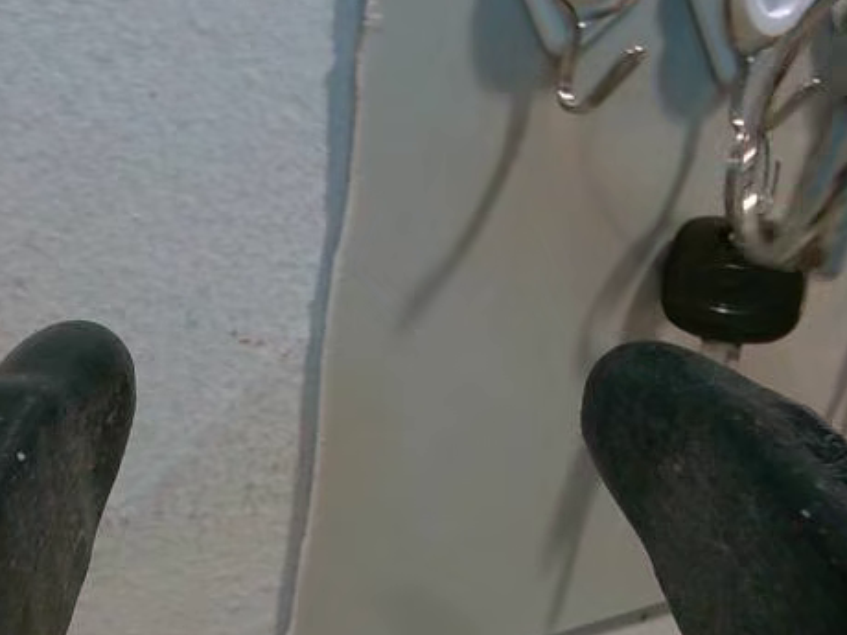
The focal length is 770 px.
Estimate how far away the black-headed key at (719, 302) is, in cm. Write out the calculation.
Real size ~ 2.5 cm
Opposite edges: (696, 336), (750, 259)
Apparent size = sqrt((750 - 696)**2 + (336 - 259)**2) = 94 px
Distance = focal length * real size / apparent size = 770 * 2.5 / 94 = 20.5 cm
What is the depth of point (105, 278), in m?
0.153
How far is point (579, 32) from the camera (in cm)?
17.6
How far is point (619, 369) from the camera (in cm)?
9.6
